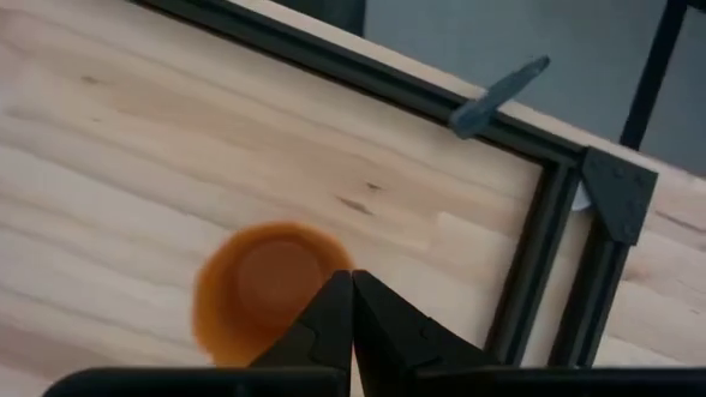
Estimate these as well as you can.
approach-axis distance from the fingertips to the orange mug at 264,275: 0.157 meters
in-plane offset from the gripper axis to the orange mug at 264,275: 0.050 meters to the left; 0.083 meters down
